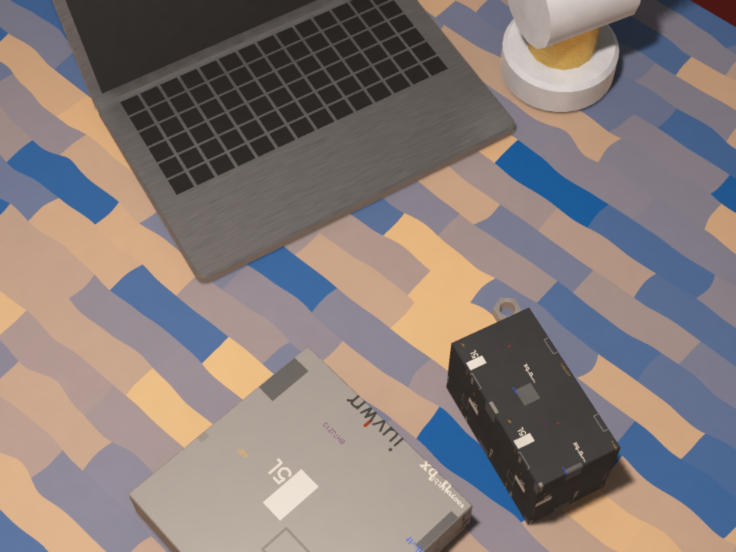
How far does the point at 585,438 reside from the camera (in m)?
0.85

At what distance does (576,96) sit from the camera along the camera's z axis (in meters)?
1.06

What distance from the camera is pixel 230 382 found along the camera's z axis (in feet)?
3.14

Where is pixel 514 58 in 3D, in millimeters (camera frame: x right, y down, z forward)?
(125, -186, 1073)

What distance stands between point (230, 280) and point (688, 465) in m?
0.38

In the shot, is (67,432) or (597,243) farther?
(597,243)

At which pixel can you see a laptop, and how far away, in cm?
(275, 111), 107.3 cm

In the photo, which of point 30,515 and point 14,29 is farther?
point 14,29

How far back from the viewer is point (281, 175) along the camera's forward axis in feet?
3.41

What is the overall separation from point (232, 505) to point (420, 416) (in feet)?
0.53

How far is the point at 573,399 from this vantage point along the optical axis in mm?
866

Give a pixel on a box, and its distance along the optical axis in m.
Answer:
(301, 477), 0.877 m

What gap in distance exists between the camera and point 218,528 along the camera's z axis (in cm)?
85.8

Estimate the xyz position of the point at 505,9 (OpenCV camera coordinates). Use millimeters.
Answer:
(126, -244, 1147)

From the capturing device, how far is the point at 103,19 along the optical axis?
104.1cm

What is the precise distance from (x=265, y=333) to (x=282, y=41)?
0.29 metres

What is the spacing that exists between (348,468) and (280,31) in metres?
0.43

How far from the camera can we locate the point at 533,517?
889 mm

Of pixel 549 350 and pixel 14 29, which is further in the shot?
pixel 14 29
